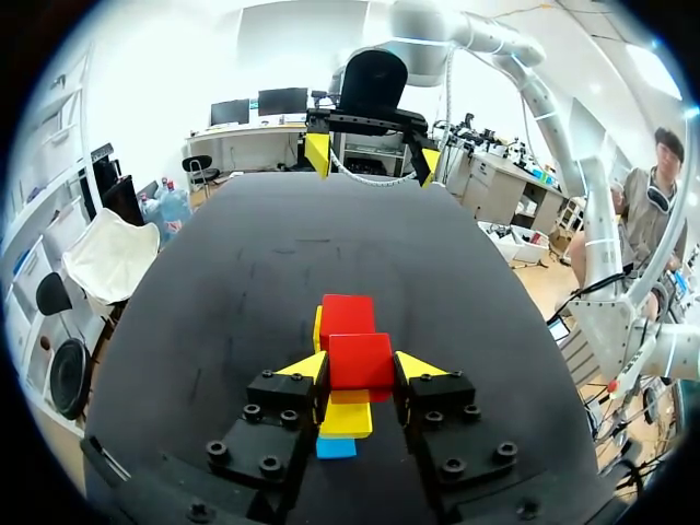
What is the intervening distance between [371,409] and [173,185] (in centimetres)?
211.9

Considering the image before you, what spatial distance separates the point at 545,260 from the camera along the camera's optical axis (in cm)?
198.6

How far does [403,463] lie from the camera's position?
15.1 cm

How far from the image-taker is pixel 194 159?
4.679 ft

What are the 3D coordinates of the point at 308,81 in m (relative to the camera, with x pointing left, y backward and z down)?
(0.659, -2.172, -2.373)

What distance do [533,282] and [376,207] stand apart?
1909 millimetres

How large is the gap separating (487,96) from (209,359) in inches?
144.47

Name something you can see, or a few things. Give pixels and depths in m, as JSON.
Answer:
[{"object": "red cube", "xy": [360, 359], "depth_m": 0.104}]

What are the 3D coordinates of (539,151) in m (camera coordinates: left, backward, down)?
(-2.399, -2.089, -1.558)

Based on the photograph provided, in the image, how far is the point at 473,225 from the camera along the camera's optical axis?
51.2 cm

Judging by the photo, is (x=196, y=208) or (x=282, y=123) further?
(x=282, y=123)

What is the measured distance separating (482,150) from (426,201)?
184.1 centimetres

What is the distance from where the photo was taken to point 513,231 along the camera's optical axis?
1.795 m

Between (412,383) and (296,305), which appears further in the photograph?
(296,305)

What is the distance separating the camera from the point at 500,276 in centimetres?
37.5

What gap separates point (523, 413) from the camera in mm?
180

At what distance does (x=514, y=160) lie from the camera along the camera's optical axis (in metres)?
2.230

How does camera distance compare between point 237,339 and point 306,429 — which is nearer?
point 306,429
